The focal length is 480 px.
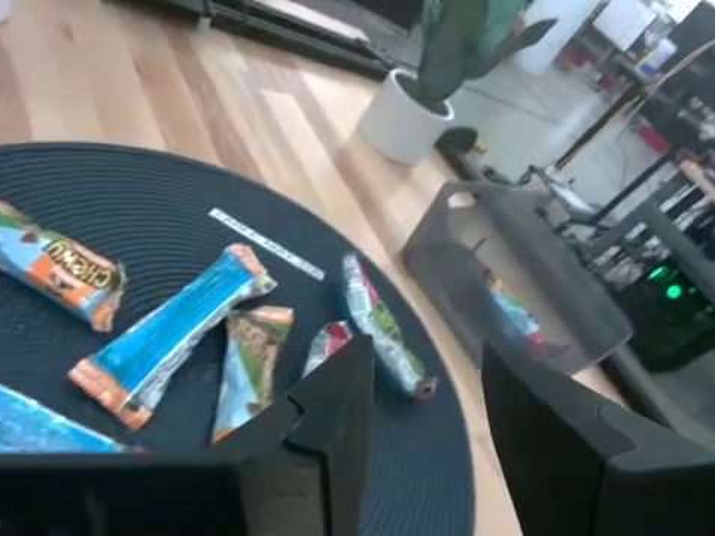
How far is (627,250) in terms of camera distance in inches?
120.12

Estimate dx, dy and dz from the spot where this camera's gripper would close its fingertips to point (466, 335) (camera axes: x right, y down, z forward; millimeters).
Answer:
(79, 40, 311)

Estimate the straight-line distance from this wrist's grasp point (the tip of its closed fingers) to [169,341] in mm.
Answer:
188

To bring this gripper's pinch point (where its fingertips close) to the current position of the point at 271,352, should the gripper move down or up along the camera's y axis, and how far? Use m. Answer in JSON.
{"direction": "down", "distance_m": 0.029}

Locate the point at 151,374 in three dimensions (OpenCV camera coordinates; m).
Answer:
(-0.101, 0.053, 0.244)

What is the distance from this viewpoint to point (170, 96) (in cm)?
44.3

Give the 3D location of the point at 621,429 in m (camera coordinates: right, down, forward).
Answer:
(0.035, 0.022, 0.062)

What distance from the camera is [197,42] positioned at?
0.530 meters

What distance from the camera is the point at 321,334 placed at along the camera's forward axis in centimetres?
30.6

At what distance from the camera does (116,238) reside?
30.8 centimetres

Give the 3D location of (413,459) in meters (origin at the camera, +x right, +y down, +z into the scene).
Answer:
(0.037, 0.125, 0.313)

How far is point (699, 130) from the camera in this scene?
278.8cm

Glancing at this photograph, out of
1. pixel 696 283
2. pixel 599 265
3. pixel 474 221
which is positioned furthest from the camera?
pixel 599 265

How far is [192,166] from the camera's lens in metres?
0.391

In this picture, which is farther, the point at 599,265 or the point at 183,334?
the point at 599,265

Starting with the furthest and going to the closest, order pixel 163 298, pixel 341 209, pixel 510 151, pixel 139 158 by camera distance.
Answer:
pixel 510 151 → pixel 341 209 → pixel 139 158 → pixel 163 298

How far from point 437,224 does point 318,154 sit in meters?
0.160

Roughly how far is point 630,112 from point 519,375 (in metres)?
3.813

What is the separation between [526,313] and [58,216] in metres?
0.375

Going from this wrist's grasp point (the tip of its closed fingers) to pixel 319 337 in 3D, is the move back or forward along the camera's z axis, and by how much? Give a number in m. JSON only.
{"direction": "forward", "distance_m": 0.197}

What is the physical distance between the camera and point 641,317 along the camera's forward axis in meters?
2.767

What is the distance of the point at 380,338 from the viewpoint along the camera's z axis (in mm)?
332

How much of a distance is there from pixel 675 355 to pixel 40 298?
312.5cm

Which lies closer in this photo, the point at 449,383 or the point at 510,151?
the point at 449,383

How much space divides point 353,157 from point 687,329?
9.072 feet

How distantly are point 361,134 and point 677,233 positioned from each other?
9.328 ft

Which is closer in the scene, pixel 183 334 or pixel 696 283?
pixel 183 334
